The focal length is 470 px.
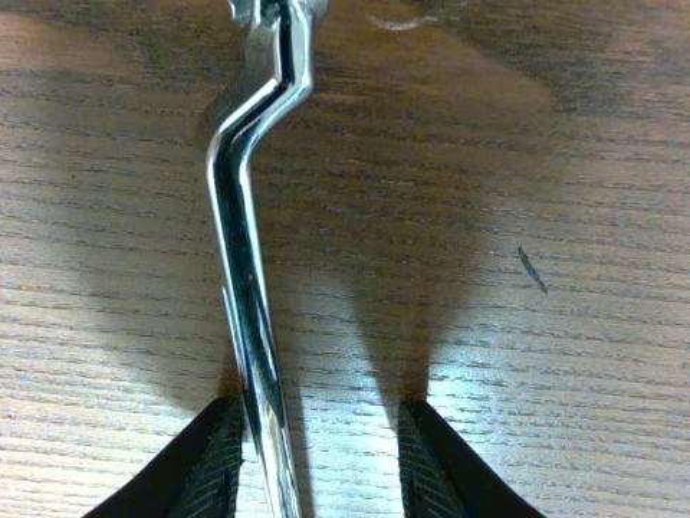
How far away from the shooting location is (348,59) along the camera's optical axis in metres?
0.067

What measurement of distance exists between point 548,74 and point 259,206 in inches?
1.87

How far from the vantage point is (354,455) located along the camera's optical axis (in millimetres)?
101

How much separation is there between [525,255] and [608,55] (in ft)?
0.106

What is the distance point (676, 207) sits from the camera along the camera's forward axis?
0.257 feet

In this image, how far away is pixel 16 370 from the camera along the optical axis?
8.9 centimetres

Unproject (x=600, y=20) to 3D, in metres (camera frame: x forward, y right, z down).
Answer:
(0.066, 0.035, -0.033)

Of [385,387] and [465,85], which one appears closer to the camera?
[465,85]

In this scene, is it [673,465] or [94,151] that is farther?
[673,465]

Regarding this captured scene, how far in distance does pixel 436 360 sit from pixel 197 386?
1.86 inches

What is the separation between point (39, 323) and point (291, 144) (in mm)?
59

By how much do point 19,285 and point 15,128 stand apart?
2.9 centimetres

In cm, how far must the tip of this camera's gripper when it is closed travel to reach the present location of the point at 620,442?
6.5

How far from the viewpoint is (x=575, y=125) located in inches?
2.84

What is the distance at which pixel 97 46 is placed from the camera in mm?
65

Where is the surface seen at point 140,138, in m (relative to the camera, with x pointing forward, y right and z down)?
(0.070, -0.032, -0.019)

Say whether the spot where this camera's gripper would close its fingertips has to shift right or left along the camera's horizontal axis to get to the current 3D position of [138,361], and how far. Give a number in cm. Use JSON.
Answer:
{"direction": "left", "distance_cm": 3.5}

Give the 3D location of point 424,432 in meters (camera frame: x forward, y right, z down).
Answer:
(0.078, 0.013, 0.029)

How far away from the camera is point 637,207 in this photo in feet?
0.257

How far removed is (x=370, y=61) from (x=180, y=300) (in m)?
0.051

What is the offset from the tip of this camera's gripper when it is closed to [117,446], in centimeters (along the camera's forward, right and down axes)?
(0.3, -4.4, 0.7)

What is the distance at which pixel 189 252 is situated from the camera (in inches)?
3.11

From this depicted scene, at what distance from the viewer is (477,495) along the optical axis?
0.195 feet

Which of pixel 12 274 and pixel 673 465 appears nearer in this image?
pixel 12 274
